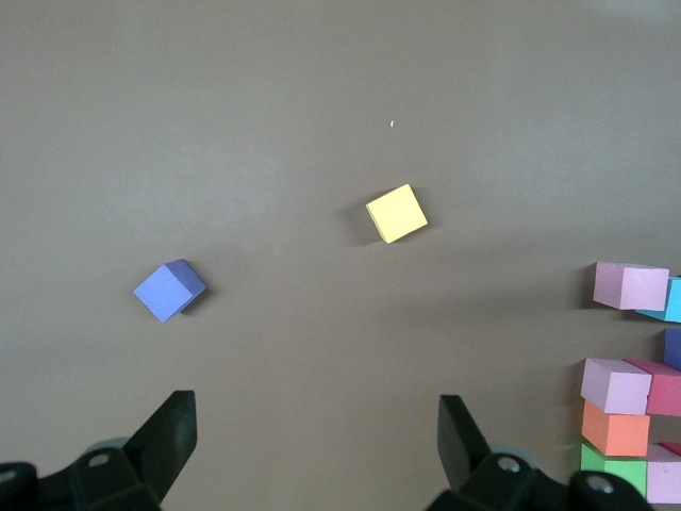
Query: What depth does the camera see the surface at x=4, y=319 at?
A. 62.5 centimetres B. 38.3 centimetres
Result: A.
Query: How far does the camera sit from the surface at x=54, y=113?
A. 59.2 centimetres B. 37.9 centimetres
Result: A.
Query: Could you estimate how far the surface at x=270, y=315 is from the camera?
A. 62.6 centimetres B. 120.4 centimetres C. 231.3 centimetres
Result: A.
Query: What's the camera's distance to the surface at x=527, y=38?
A. 58.4 centimetres B. 28.0 centimetres
Result: A.
